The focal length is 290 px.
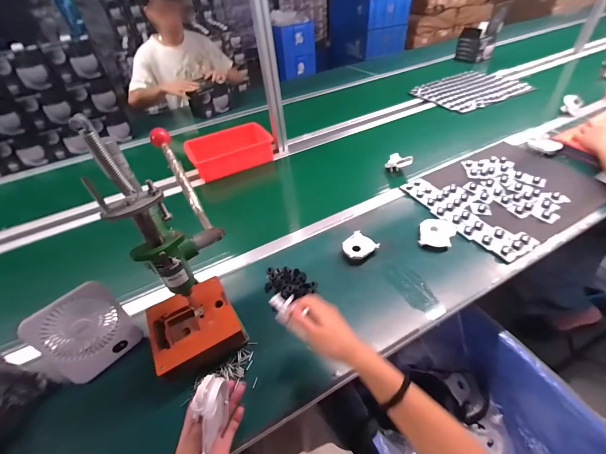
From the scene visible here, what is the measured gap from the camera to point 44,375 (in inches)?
20.42

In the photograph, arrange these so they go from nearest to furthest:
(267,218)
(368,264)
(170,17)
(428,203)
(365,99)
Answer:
(368,264), (428,203), (267,218), (170,17), (365,99)

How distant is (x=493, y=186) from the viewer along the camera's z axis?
32.68 inches

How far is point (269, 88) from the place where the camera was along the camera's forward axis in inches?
39.05

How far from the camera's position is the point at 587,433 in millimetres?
552

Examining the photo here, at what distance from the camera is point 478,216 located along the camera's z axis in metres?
0.749

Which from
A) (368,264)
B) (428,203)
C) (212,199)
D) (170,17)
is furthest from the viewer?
(170,17)

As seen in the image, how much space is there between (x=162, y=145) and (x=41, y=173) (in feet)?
2.685

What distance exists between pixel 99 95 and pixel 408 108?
141.3 centimetres

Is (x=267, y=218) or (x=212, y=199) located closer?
(x=212, y=199)

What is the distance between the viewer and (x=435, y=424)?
0.379 m

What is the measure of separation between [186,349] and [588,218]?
0.995 m

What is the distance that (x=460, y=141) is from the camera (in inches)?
51.27

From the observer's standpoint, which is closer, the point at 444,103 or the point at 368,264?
the point at 368,264

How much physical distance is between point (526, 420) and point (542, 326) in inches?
22.09

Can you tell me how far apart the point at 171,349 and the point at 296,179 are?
892mm

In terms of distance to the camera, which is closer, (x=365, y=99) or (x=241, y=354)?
(x=241, y=354)

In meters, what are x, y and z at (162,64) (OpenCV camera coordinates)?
(-0.754, -0.874, 1.546)

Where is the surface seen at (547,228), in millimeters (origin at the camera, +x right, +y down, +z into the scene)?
(611, 4, 711)

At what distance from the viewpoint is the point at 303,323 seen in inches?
16.50

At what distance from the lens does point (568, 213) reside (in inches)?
29.40

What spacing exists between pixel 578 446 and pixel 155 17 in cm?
211.2

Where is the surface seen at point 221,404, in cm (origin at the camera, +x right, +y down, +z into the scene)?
(-11.1, 24.2, 38.9)
